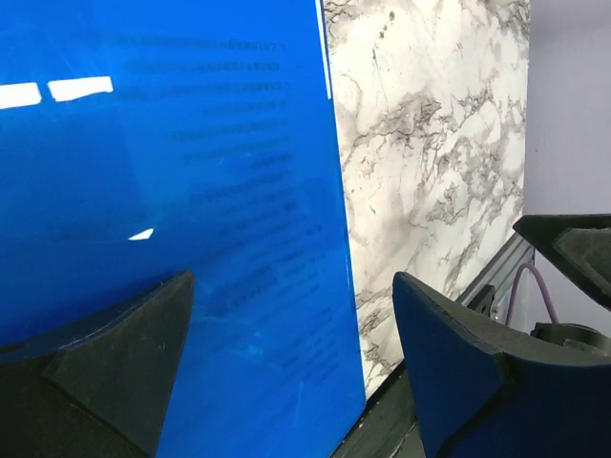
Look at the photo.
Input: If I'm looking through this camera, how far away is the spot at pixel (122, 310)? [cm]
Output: 10.1 cm.
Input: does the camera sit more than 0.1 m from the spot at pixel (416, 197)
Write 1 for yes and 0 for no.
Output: 1
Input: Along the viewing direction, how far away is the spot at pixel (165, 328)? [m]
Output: 0.119 m.
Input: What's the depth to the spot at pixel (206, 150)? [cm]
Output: 16.0 cm.
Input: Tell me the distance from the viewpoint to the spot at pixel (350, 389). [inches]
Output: 10.6 in.
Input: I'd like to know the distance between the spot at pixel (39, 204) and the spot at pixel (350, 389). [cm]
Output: 22.7 cm.
